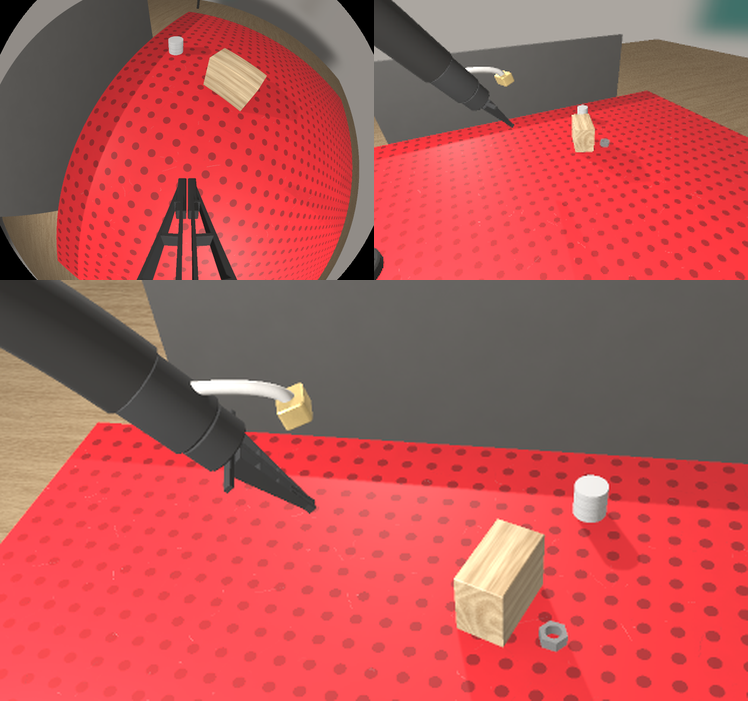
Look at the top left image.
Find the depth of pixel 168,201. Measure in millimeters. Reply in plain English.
Along the camera's viewing axis, pixel 168,201 is 191 millimeters out.
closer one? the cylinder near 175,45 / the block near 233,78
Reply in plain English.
Comparing the cylinder near 175,45 with the block near 233,78, the nearer to the camera is the block.
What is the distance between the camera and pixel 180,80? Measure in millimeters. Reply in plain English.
Looking through the camera, pixel 180,80 is about 256 millimeters away.
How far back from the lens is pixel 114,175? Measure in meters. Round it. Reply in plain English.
The depth of pixel 114,175 is 0.20 meters.
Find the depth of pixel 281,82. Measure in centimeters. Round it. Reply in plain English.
The distance between the lens and pixel 281,82 is 28 centimeters.
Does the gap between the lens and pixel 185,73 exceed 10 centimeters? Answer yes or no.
yes
